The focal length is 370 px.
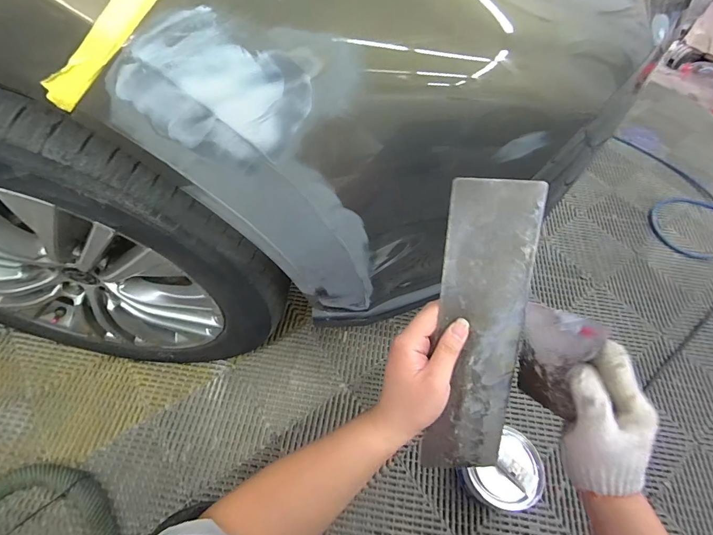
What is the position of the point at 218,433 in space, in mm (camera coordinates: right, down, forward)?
(-299, 361, 816)

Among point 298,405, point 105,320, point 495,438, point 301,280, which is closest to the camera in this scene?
point 495,438

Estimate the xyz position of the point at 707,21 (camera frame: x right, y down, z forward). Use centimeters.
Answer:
(163.3, -114.4, 173.0)

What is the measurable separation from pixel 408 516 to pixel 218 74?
0.805 m

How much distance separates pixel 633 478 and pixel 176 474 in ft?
2.572

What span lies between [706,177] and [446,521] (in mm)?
1341

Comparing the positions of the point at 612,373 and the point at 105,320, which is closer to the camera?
the point at 612,373

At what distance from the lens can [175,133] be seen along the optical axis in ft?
1.055

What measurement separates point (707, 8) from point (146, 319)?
8.794ft

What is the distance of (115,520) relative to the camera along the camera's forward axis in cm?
70.4

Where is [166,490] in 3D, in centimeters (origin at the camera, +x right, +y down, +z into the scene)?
(-37.5, 44.0, 74.3)

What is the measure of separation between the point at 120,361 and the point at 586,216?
54.89 inches

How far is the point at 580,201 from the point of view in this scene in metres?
1.254

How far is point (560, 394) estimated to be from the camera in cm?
37.2

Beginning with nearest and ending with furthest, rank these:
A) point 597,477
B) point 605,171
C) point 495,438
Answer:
1. point 597,477
2. point 495,438
3. point 605,171

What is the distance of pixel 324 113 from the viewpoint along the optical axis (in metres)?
0.329

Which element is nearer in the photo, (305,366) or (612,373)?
(612,373)

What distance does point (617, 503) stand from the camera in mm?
319

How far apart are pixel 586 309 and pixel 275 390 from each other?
855 mm

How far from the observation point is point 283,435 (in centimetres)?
82.8

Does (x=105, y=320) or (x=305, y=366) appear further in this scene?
(x=305, y=366)

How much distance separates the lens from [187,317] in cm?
70.1

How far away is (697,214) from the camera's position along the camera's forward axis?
1.155 m
